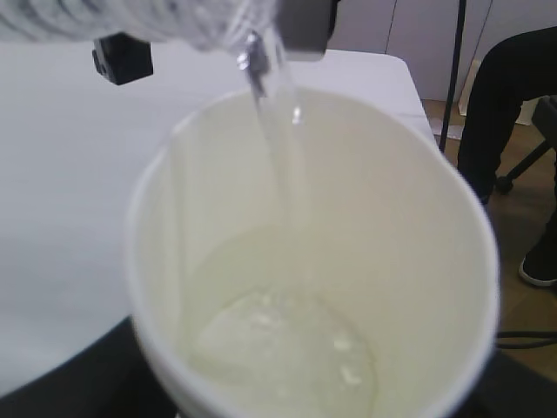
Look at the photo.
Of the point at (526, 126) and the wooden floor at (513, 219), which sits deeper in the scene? The point at (526, 126) is farther.
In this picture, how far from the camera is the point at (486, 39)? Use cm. I'd say 179 centimeters.
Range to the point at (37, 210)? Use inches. 11 inches from the camera.
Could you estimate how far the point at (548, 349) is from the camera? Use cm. I'd say 107 centimeters.
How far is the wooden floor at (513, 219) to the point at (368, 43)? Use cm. Roughly 93 centimeters.
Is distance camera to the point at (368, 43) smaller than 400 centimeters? yep
